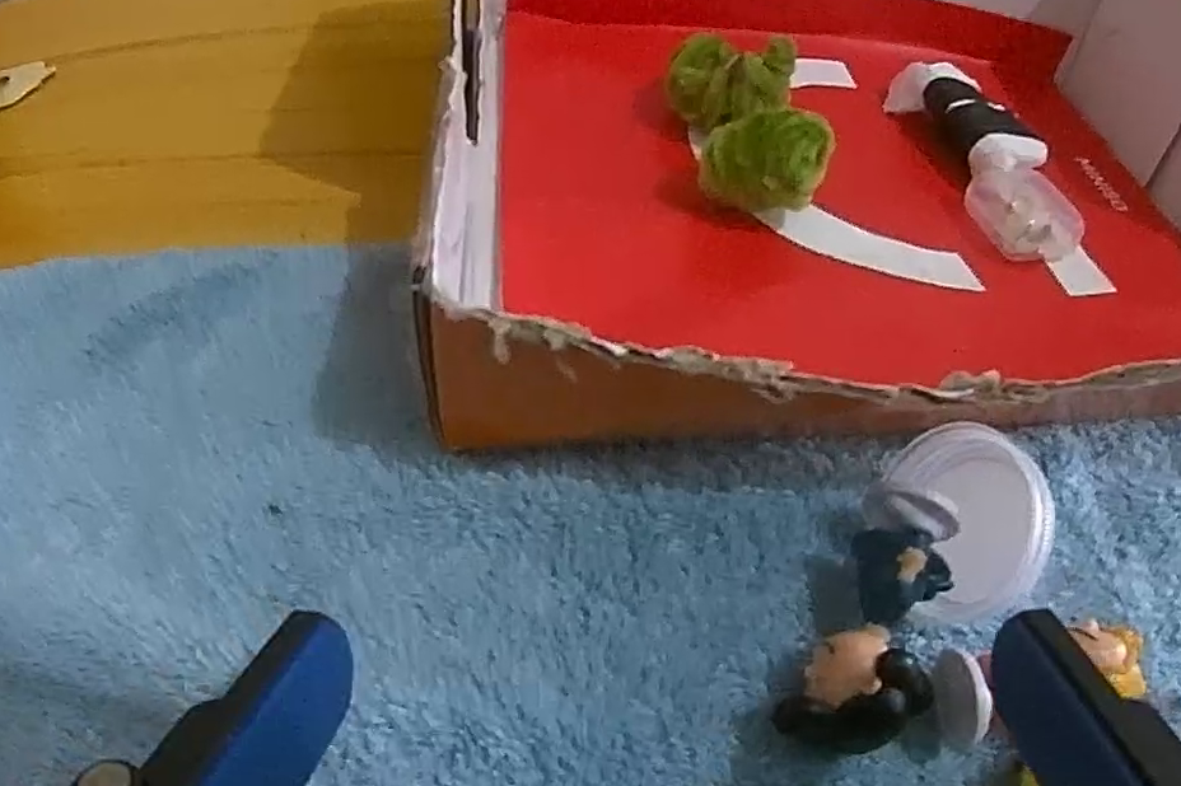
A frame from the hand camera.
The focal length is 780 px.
the green fuzzy ball at pixel <770, 158> aperture needed:
36 mm
foreground pick, the small figurine at pixel <862, 687> vs the green fuzzy ball at pixel <770, 158>:
the small figurine
